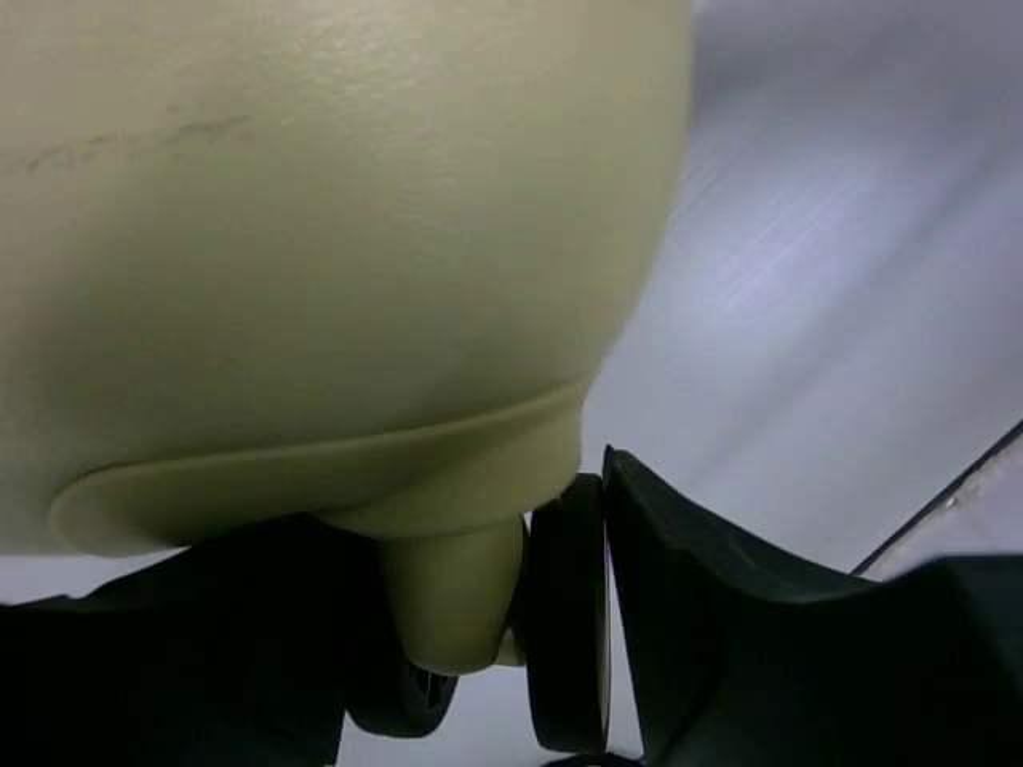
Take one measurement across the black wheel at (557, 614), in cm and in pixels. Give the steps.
Actual size ~ 1.5 cm
Opposite edges: (523, 615), (606, 614)
Apparent size = sqrt((606 - 523)**2 + (615 - 614)**2) = 83 px
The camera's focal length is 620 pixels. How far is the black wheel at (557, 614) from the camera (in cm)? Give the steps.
Distance = focal length * actual size / apparent size = 620 * 1.5 / 83 = 11.2 cm
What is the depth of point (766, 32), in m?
0.270
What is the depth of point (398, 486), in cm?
8.7
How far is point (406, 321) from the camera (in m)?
0.072
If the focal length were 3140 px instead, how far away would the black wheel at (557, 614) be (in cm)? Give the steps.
Distance = focal length * actual size / apparent size = 3140 * 1.5 / 83 = 56.7 cm
